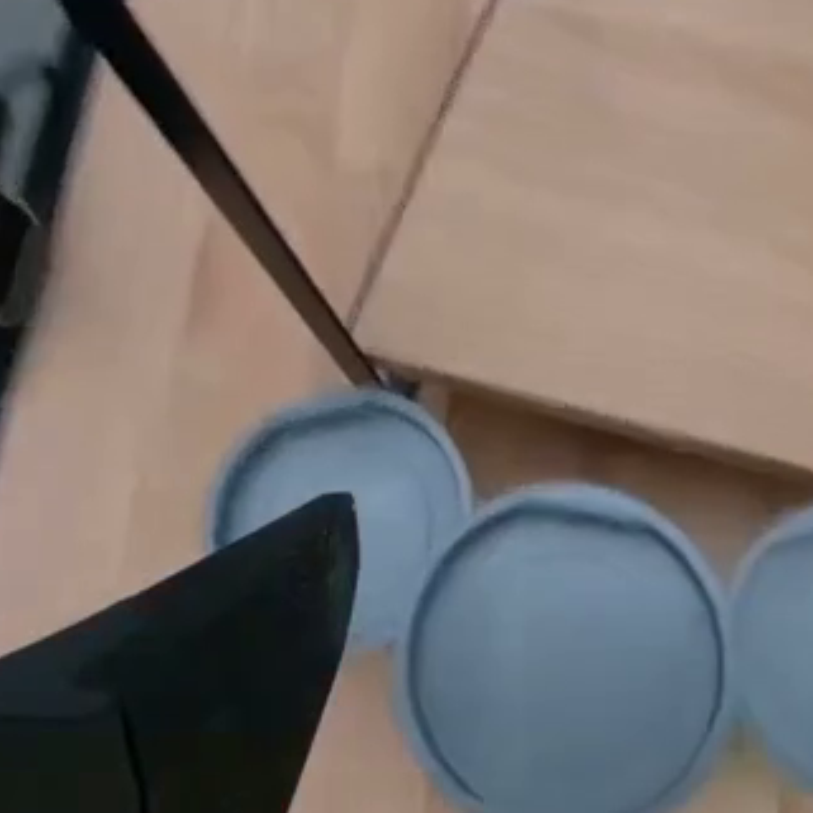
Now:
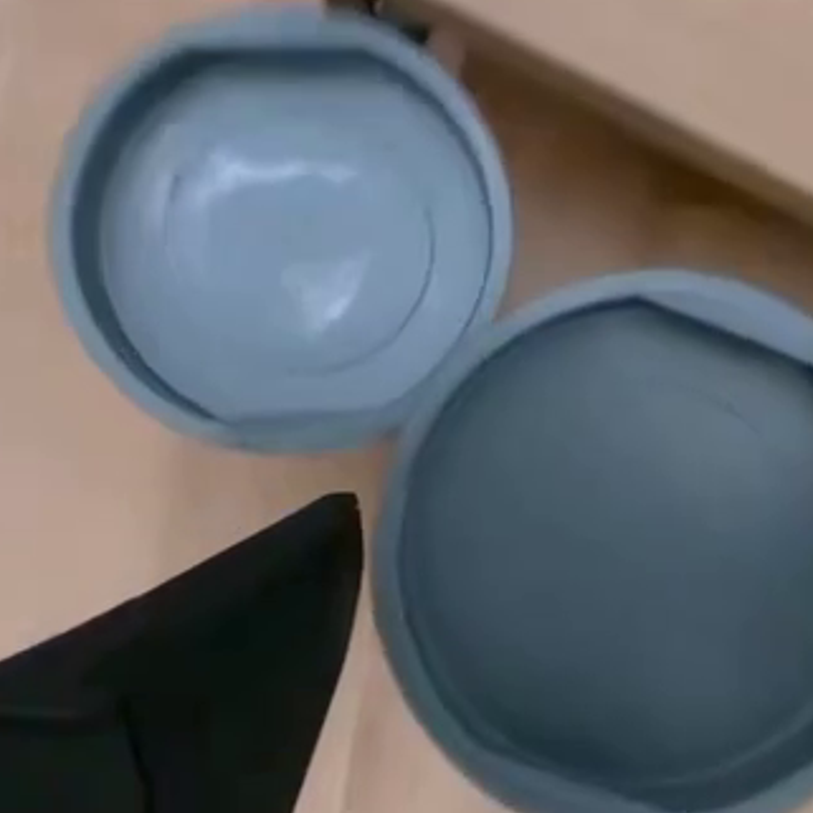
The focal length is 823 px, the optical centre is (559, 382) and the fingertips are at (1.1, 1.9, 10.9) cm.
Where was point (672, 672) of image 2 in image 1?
[575, 735]
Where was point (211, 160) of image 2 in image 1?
[286, 485]
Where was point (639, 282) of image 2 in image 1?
[528, 493]
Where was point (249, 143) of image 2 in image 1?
[309, 471]
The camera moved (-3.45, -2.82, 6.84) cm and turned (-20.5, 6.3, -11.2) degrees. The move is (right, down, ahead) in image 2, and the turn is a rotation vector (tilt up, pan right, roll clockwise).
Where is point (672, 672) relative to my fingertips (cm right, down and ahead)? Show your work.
Match in image 1: (575, 735)
Lens distortion: small
Without the rotation = (575, 735) rotated by (20.5, -6.3, 11.2) degrees = (450, 412)
Disparity in y = 412 - 672 = -260 px
Pixels from centre = 412 - 382 = 30 px
Depth = (focal length * move down - pixels from centre * move ahead) / disparity = (823 * (-2.82) - 30 * 6.84) / (-260) = (-2320.86 - 205.2) / (-260) = -2526.06 / (-260) = 9.7 cm
Right of the camera = (x - centre x) * depth / focal length = (672 - 559) * 9.7 / 823 = 1.3 cm
Down from the camera = (y - centre y) * depth / focal length = (672 - 382) * 9.7 / 823 = 3.4 cm
Offset = (right, down, depth) - fingertips = (1.3, 3.4, 9.7) - (1.1, 1.9, 10.9) = (0.2, 1.5, -1.2) cm
Between the fingers? maybe
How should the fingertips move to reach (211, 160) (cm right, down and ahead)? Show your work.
Match in image 1: (286, 485)
Lens distortion: too large to triangulate
Depth by eye ≈ 12.1 cm
Right of the camera = (x - centre x) * depth / focal length = (211 - 559) * 12.1 / 823 = -5.1 cm
Down from the camera = (y - centre y) * depth / focal length = (160 - 382) * 12.1 / 823 = -3.3 cm
Offset = (right, down, depth) - fingertips = (-5.1, -3.3, 12.1) - (1.1, 1.9, 10.9) = (-6.2, -5.2, 1.2) cm
Between the fingers? no
